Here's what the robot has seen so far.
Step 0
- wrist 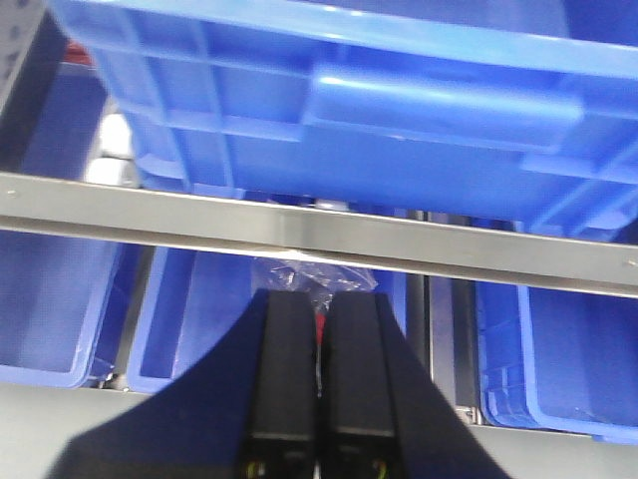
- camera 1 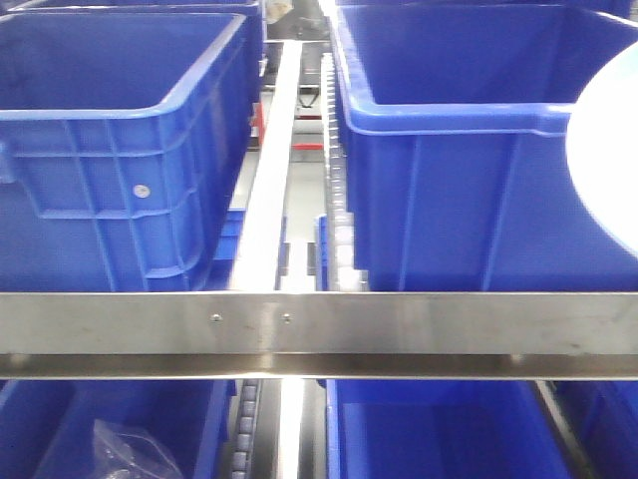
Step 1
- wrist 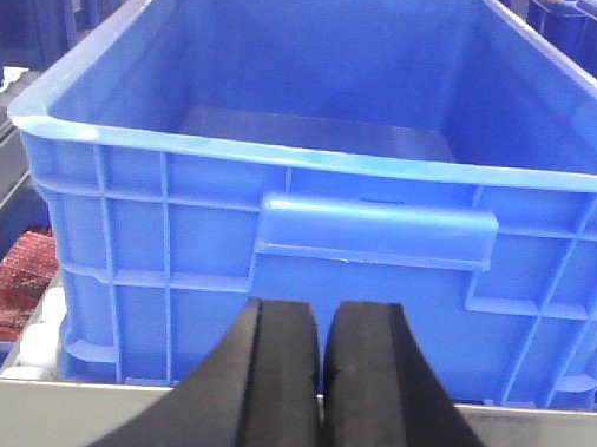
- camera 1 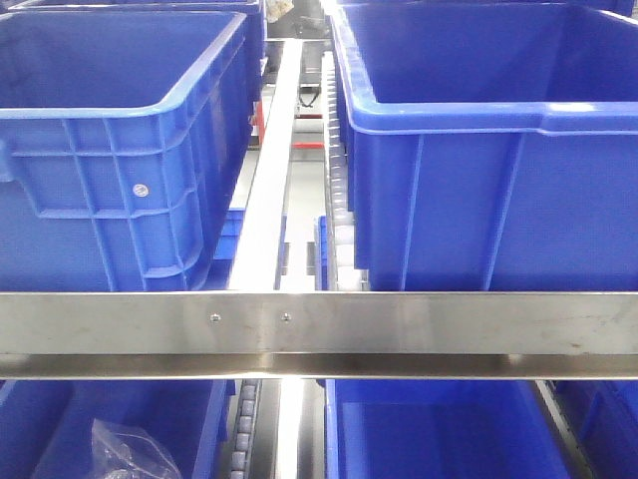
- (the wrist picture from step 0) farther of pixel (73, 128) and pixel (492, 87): pixel (73, 128)
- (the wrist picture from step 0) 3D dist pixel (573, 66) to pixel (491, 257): 20 centimeters
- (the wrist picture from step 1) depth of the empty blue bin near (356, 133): 67 centimeters
